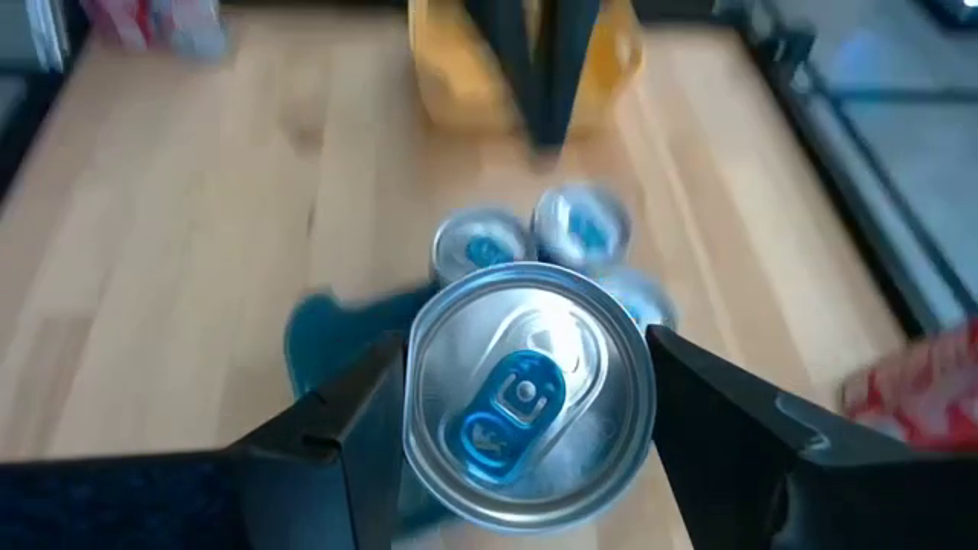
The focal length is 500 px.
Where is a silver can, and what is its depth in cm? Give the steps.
Location: (483, 239)
Opposite edges: (431, 253), (523, 227)
Apparent size = sqrt((523 - 431)**2 + (253 - 227)**2) = 96 px
Physical size ~ 4.8 cm
Depth = focal length * physical size / apparent size = 500 * 4.8 / 96 = 25.0 cm
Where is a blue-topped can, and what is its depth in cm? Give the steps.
Location: (582, 226)
Opposite edges: (533, 211), (628, 241)
Apparent size = sqrt((628 - 533)**2 + (241 - 211)**2) = 100 px
Physical size ~ 5.1 cm
Depth = focal length * physical size / apparent size = 500 * 5.1 / 100 = 25.5 cm
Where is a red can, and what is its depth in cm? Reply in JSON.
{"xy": [911, 396], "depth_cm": 30.6}
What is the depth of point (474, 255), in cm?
23.6
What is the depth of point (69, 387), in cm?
31.7
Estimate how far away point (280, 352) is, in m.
0.34
